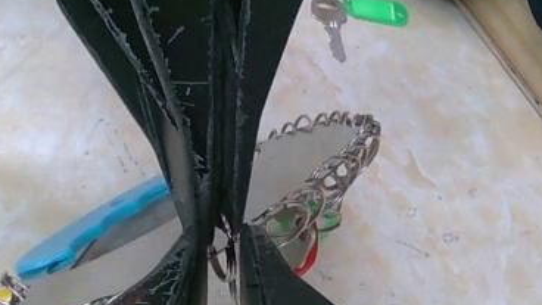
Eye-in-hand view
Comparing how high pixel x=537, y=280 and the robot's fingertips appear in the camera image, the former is lower.
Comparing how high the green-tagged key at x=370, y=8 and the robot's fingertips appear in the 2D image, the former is higher.
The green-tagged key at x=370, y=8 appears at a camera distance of 397 millimeters.
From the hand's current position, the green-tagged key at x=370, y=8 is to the right.
